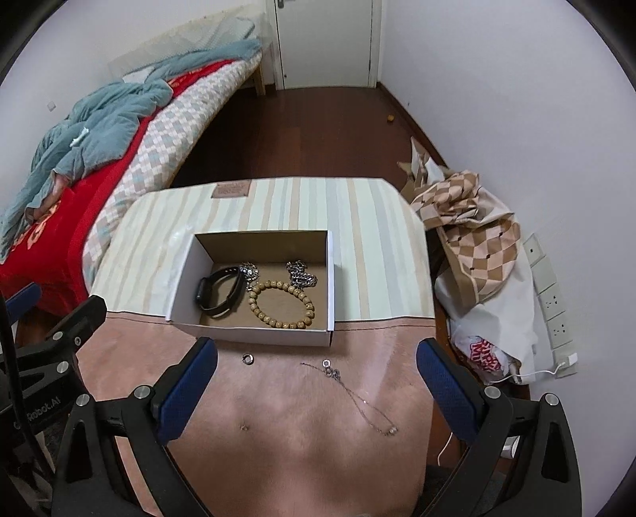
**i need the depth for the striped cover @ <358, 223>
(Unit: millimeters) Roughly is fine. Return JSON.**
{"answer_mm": 370}

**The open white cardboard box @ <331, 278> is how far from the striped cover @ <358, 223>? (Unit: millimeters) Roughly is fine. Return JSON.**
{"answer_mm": 156}

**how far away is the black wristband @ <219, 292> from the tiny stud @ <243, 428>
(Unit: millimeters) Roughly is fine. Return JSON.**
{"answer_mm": 181}

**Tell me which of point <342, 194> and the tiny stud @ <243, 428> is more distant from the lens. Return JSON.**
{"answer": "point <342, 194>"}

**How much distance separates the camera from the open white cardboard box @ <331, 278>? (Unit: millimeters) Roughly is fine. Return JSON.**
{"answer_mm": 247}

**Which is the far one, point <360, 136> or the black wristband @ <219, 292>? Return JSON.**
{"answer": "point <360, 136>"}

